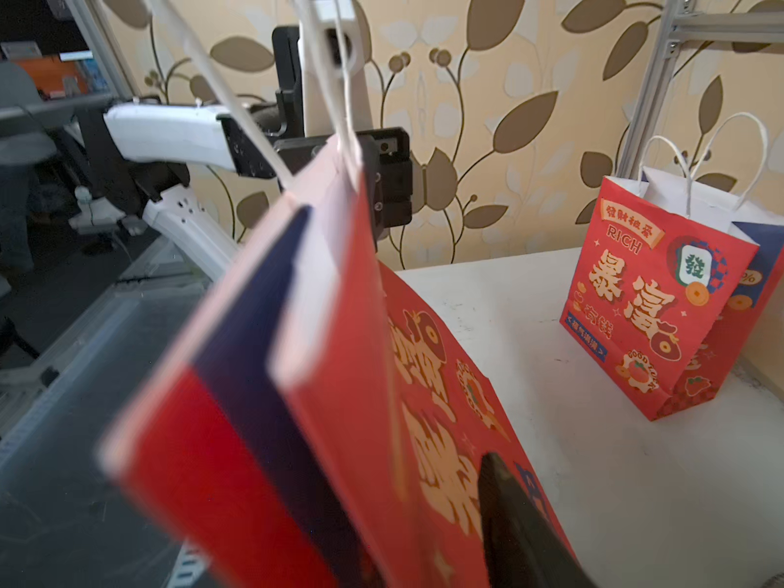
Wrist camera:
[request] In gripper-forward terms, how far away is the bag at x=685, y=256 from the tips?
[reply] 28.9 cm from the fingertips.
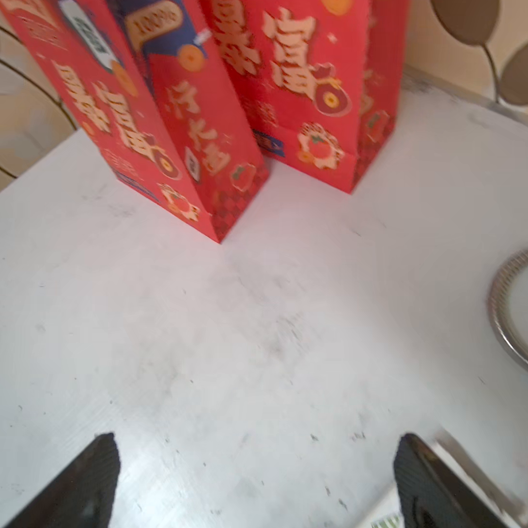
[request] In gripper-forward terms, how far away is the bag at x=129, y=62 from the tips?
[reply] 20.6 cm from the fingertips.
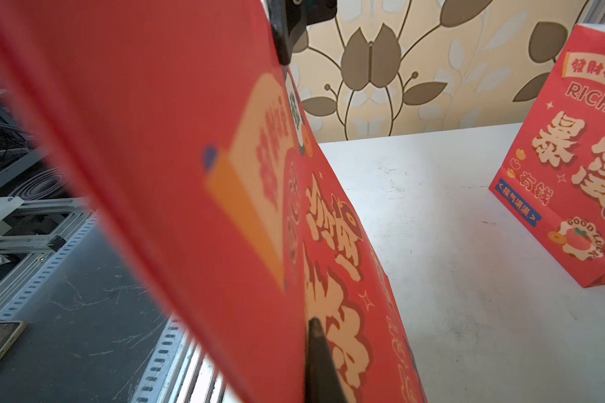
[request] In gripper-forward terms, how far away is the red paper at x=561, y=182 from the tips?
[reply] 25.1 cm from the fingertips.
